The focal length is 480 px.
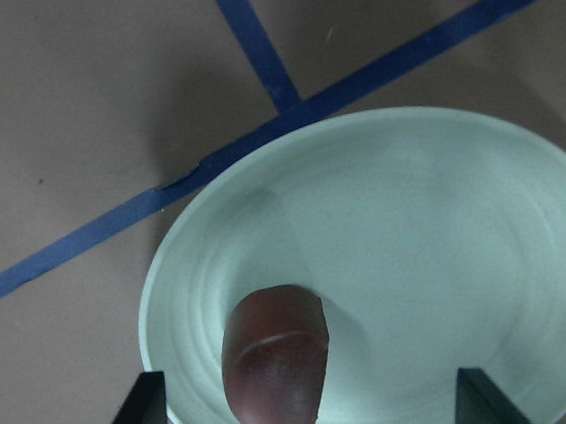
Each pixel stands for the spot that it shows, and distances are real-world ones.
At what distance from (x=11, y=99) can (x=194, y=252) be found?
0.288ft

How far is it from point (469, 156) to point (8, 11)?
171 mm

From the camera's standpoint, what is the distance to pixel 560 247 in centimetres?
19.6

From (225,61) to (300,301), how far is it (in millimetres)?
100

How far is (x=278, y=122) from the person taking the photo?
180 mm

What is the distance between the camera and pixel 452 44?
170mm

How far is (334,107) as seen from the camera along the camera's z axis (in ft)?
0.584

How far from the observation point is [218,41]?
16.6 centimetres

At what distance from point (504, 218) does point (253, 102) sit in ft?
0.371

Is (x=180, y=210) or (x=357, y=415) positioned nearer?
(x=180, y=210)

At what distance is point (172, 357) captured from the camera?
0.206m

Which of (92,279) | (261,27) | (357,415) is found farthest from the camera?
(357,415)

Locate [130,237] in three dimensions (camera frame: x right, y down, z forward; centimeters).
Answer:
(-6.4, 1.1, 19.9)

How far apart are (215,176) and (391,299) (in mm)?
97

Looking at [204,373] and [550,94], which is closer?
[550,94]

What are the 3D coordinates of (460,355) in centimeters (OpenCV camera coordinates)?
(8.6, 6.9, 23.2)

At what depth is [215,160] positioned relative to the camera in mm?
185

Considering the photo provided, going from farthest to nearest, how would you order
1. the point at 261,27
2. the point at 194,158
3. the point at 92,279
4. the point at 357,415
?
the point at 357,415 > the point at 92,279 > the point at 194,158 > the point at 261,27

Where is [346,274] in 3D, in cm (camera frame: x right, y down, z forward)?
(2.8, 2.7, 20.8)

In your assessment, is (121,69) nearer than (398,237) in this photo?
Yes

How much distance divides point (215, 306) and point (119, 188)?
0.217ft

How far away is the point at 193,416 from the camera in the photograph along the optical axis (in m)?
0.217

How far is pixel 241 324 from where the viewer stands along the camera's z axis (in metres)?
0.193
